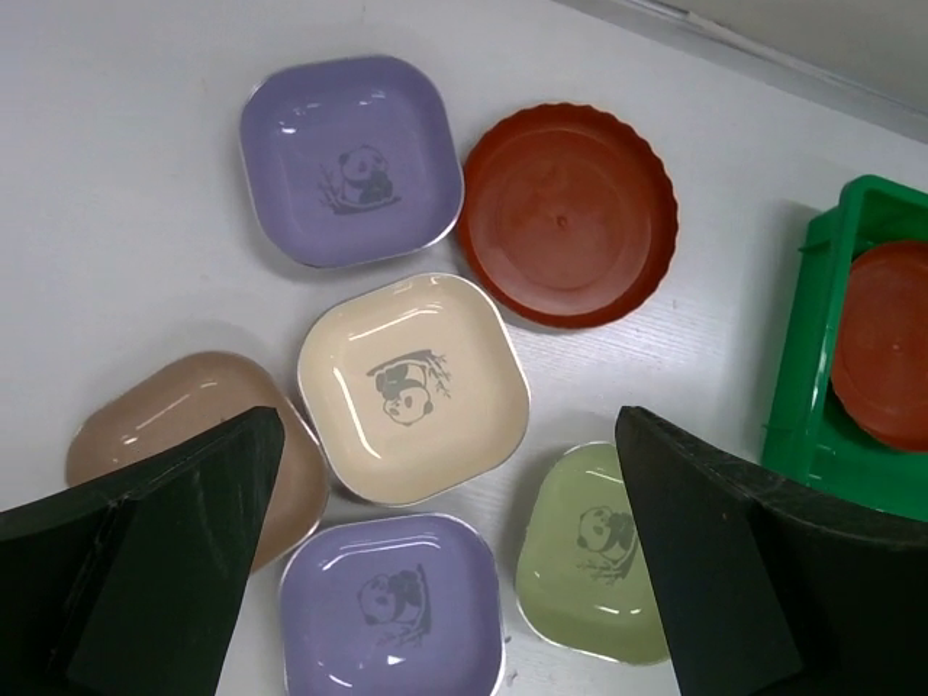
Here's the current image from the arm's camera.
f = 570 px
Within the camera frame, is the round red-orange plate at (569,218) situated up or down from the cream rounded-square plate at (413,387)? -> up
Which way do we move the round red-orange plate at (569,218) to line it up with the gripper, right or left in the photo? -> left
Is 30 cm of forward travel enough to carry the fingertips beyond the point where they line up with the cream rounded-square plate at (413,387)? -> yes
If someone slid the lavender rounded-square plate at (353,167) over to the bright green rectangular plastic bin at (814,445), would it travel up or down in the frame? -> down
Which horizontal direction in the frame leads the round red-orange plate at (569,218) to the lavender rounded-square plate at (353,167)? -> left
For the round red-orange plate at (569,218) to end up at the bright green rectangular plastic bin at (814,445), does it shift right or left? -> right
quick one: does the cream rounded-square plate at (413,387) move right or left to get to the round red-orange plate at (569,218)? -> right
